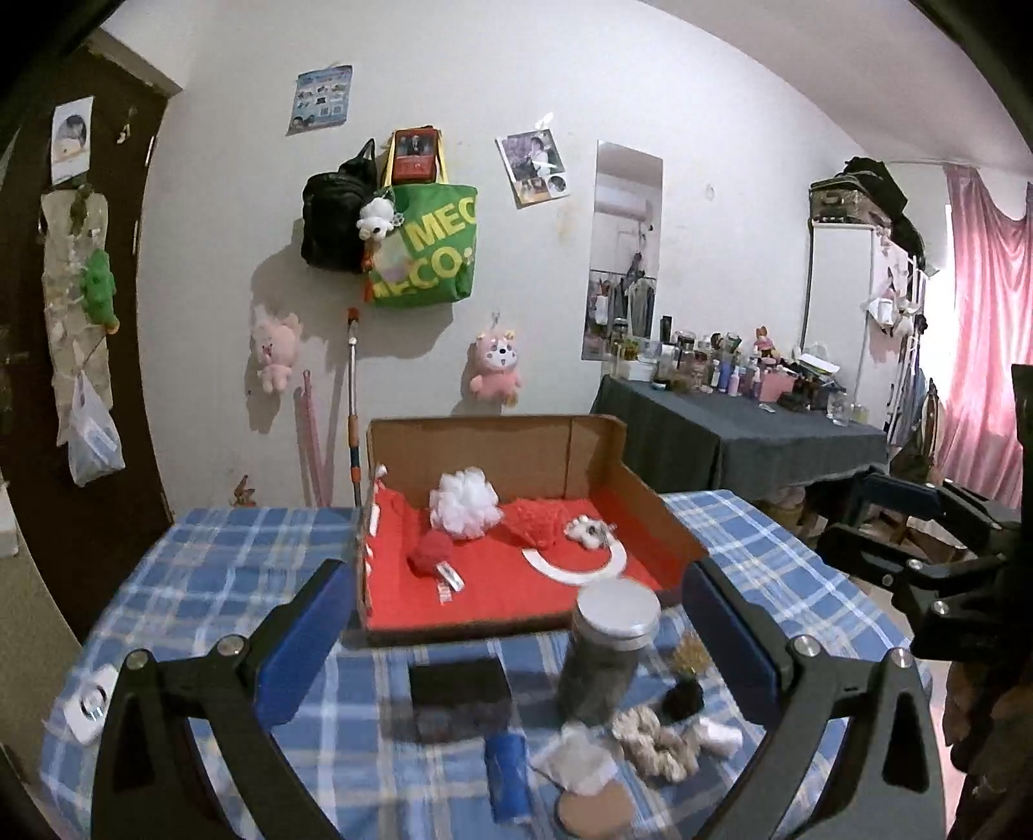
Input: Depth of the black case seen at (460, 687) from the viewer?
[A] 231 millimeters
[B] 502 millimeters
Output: [A]
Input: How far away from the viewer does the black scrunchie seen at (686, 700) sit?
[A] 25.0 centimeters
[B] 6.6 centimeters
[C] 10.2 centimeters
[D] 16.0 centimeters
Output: [A]
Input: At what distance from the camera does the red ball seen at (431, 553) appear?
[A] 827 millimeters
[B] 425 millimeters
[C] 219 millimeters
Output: [B]
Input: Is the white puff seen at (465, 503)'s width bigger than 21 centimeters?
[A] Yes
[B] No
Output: [B]
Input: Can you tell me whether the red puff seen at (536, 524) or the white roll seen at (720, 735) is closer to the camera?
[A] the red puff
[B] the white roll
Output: [B]
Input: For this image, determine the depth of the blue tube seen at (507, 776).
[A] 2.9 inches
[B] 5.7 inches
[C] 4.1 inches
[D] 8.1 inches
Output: [D]
